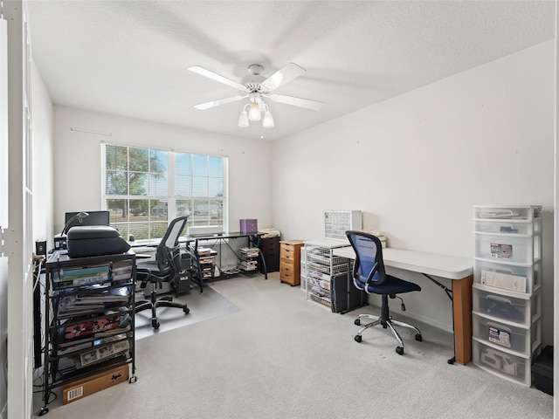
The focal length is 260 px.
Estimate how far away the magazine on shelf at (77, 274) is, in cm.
171.3
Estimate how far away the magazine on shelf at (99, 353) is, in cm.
185.5
